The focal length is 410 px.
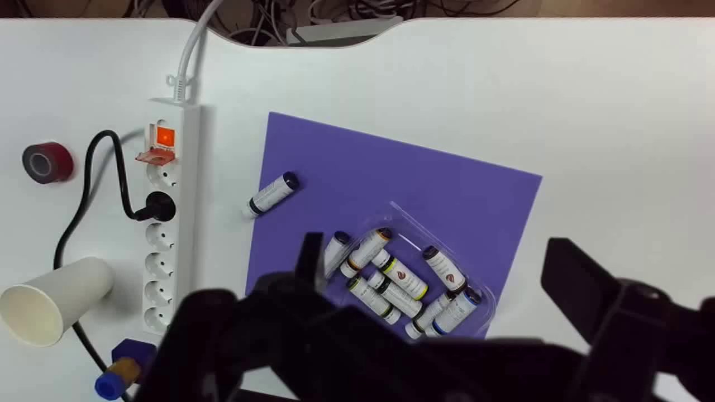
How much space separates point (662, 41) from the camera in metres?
0.413

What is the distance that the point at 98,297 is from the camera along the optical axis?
56.3 centimetres

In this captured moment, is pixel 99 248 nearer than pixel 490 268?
No

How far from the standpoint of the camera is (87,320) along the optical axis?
2.044 feet

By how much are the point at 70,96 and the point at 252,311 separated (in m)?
0.549

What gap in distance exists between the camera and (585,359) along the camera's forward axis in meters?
0.080

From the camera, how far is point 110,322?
24.37 inches

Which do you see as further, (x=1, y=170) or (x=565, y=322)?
(x=1, y=170)

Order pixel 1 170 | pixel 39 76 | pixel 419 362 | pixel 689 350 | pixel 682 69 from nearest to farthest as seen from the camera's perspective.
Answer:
pixel 419 362 → pixel 689 350 → pixel 682 69 → pixel 39 76 → pixel 1 170

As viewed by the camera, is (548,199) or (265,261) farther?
(265,261)

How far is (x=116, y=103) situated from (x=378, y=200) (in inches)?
13.67

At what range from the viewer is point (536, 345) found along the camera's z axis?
97mm

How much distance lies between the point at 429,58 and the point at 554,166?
0.185 meters

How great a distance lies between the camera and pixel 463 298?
0.473 meters

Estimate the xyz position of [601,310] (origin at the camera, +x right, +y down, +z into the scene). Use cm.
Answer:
(7.4, 3.3, 12.5)

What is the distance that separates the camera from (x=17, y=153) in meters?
0.550

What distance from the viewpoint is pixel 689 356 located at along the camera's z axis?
0.113 m

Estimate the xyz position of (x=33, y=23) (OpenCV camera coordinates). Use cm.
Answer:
(-39.2, -21.6, 49.3)

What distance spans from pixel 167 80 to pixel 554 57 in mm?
430

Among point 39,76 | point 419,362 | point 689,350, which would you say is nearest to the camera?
point 419,362

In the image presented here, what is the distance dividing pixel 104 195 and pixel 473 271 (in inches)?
19.54

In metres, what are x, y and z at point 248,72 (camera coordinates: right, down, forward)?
(-0.130, -0.152, 0.478)

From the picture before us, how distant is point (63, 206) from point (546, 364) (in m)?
0.656
